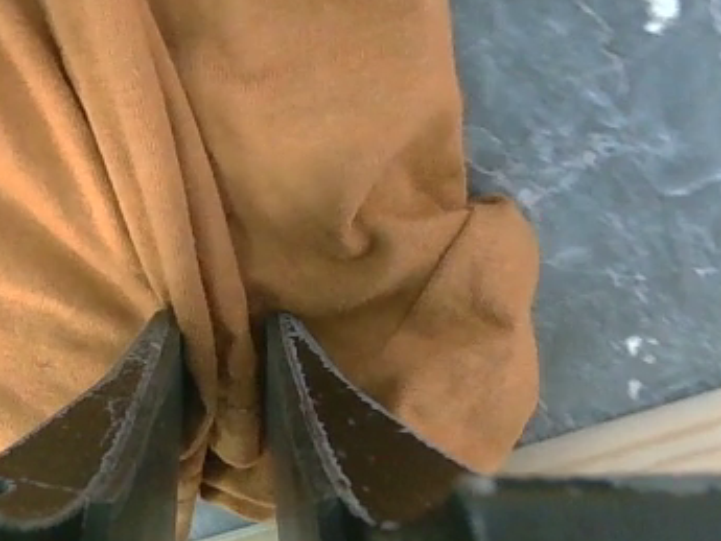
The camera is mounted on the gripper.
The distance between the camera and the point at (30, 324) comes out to 138 millimeters.
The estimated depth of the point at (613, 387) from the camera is 170 millimeters.
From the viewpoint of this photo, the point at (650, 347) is 166 millimeters away.
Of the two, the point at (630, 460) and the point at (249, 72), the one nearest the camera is the point at (249, 72).
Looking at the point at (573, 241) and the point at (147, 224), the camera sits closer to the point at (147, 224).
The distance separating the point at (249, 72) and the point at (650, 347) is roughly 94 millimeters.
